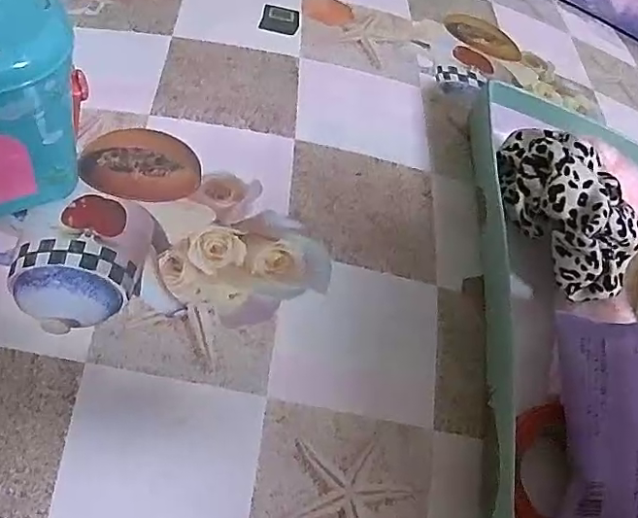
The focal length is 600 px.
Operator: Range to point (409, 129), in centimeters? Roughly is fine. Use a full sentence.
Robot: The distance between the lens and point (409, 129) is 30cm.
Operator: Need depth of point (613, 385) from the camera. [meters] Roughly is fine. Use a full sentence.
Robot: Along the camera's viewing axis, point (613, 385) is 0.20m out.
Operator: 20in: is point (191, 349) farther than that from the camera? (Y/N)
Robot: N
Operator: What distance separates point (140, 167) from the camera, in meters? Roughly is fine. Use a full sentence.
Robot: Along the camera's viewing axis, point (140, 167) is 0.25m out.
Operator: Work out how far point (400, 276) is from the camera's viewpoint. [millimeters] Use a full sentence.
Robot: In this image, the depth of point (400, 276) is roughly 249mm.
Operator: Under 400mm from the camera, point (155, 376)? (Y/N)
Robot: Y
